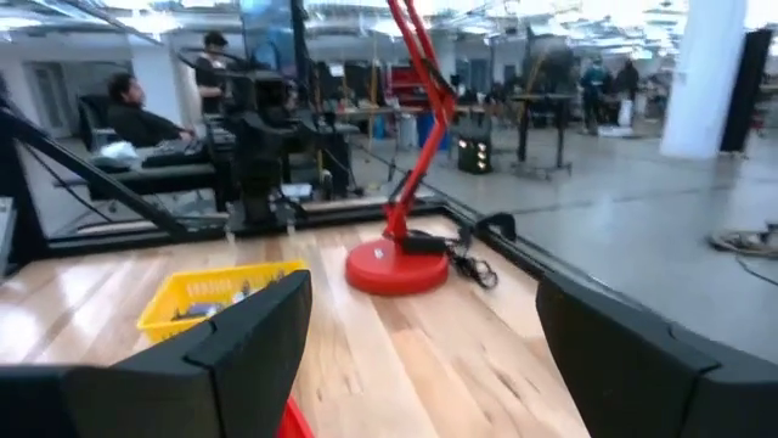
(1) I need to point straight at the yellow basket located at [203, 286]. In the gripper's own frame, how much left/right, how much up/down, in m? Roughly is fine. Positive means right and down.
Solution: [-0.23, 0.18]
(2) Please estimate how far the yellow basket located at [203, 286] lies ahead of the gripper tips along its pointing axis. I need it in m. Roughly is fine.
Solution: 0.31
